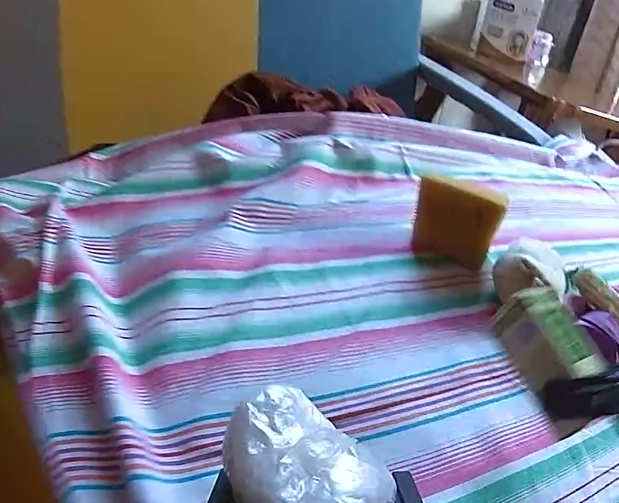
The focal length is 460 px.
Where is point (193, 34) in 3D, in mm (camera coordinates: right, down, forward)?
(-218, -435, 812)

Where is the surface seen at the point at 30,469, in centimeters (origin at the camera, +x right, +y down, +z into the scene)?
(-14.1, 9.9, 17.8)

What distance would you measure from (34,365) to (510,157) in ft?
1.924

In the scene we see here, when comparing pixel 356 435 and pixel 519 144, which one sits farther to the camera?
pixel 519 144

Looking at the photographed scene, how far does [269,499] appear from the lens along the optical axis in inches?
3.27

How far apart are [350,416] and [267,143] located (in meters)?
0.304

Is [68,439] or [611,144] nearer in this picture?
[68,439]

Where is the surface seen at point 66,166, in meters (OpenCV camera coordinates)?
(-0.267, -0.109, 0.460)

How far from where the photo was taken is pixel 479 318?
1.005ft

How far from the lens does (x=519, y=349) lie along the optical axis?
0.201 m

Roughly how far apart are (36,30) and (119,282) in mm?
722

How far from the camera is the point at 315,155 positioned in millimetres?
416

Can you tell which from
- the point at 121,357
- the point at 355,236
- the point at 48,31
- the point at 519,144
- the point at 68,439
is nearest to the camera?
the point at 68,439

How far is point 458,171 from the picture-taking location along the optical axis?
0.495 metres

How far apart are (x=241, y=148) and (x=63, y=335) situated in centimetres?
25.5

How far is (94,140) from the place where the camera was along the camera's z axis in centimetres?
83.4

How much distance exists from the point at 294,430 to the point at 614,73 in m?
1.754

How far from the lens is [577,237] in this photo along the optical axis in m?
0.437

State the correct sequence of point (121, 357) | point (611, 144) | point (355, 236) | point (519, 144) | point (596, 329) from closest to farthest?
point (121, 357), point (596, 329), point (355, 236), point (519, 144), point (611, 144)

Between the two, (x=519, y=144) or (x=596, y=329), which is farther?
(x=519, y=144)

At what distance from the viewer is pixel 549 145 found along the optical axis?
69.6 centimetres

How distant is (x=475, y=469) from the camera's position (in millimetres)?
207

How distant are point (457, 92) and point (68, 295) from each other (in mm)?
865
